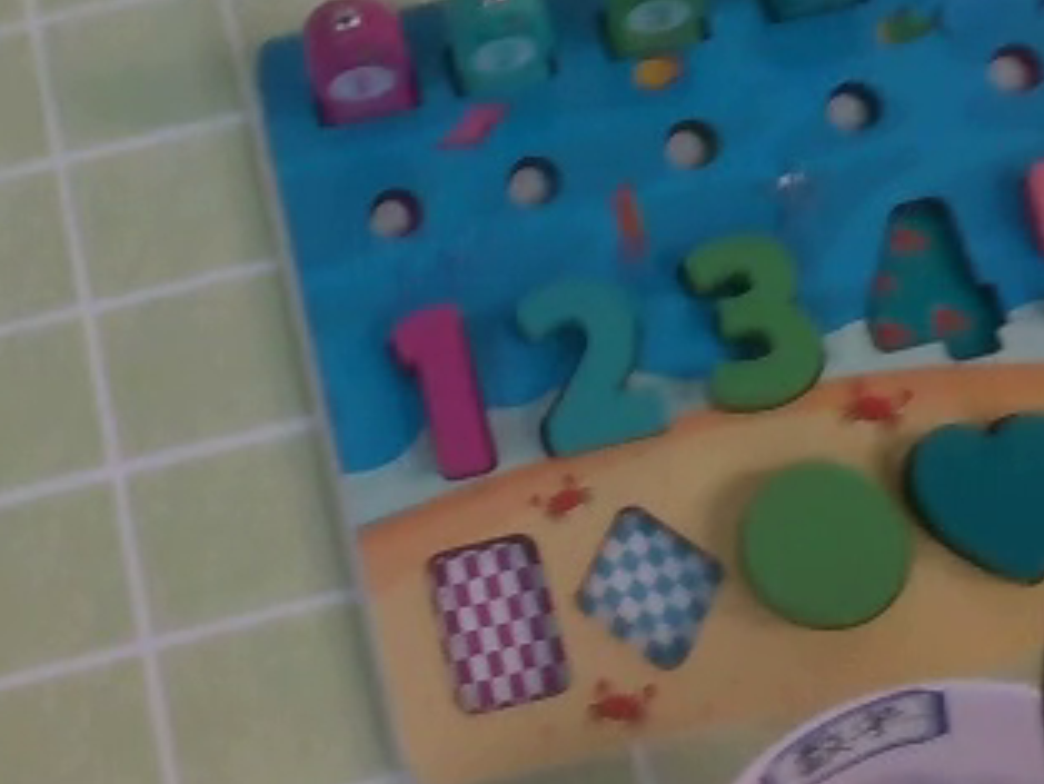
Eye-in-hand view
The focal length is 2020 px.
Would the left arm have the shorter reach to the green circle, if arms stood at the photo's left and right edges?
No.
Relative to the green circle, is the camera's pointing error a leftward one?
Yes.
